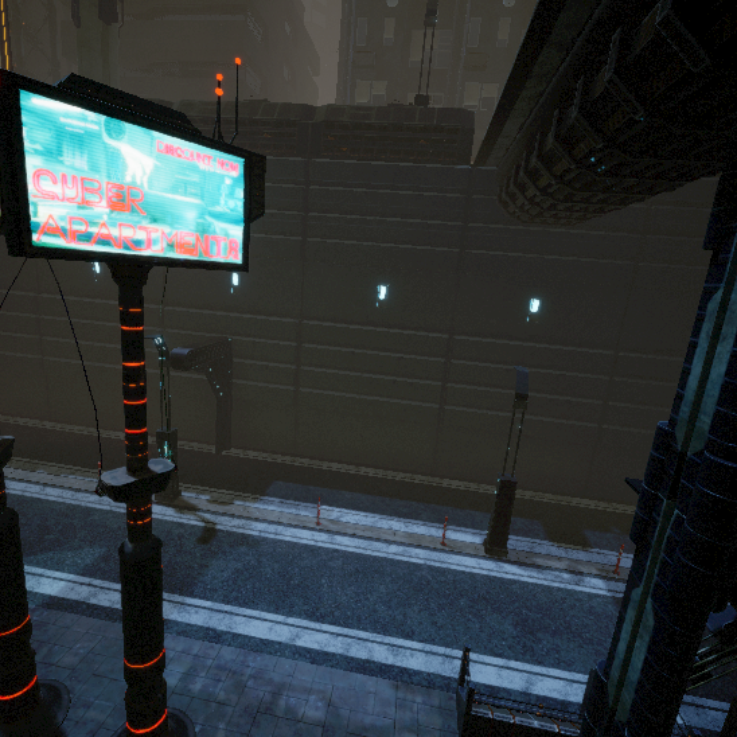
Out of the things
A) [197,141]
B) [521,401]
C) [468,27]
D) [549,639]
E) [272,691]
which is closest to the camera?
[197,141]

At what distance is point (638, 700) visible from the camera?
4.24m

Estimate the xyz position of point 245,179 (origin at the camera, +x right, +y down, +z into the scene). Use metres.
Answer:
(-1.60, -2.45, 5.59)

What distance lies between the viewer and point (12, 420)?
772 inches

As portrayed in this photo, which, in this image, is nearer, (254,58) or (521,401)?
(521,401)

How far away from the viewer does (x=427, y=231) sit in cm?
1596

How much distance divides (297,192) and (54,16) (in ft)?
85.0

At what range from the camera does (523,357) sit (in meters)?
16.4

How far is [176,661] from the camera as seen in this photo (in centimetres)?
855

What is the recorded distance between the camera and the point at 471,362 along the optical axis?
1674 cm

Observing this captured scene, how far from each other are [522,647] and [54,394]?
69.9 ft

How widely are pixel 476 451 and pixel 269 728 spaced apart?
1219 centimetres

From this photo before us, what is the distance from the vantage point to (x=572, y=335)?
16.2 m

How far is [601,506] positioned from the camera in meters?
16.7

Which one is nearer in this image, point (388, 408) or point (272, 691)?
point (272, 691)

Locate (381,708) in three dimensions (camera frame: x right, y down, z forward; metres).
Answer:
(0.24, 6.43, 8.04)

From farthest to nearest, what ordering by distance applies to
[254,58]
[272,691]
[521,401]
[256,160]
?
1. [254,58]
2. [521,401]
3. [272,691]
4. [256,160]

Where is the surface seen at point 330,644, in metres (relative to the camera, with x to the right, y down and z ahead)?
(-0.85, 6.06, 9.30)

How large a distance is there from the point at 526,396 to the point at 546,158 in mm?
5988

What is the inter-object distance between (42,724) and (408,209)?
16315 mm

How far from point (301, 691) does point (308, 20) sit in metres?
79.5

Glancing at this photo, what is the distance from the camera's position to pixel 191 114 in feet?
54.9

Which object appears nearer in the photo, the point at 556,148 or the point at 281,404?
the point at 556,148
